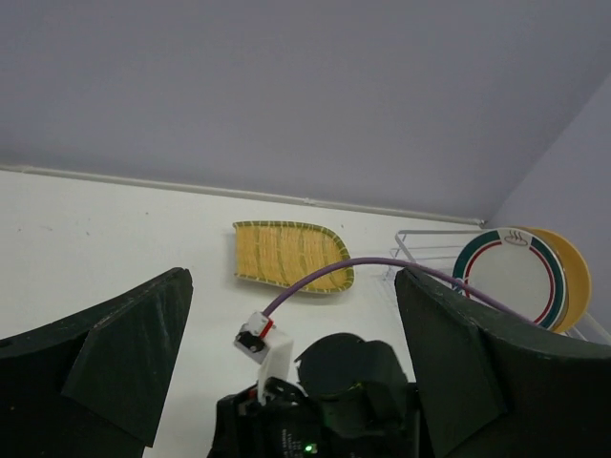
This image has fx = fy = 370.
The distance between the lens and the spot at pixel column 526, row 146 is 0.893 meters.
As far as I can tell, the spot at pixel column 315, row 323 is 0.587 meters from the camera.
The actual distance between the spot at pixel column 254, row 181 and the spot at pixel column 16, row 70 is close to 0.424 meters.
The distance between the lens and the spot at pixel column 316, row 176 is 0.823 meters.
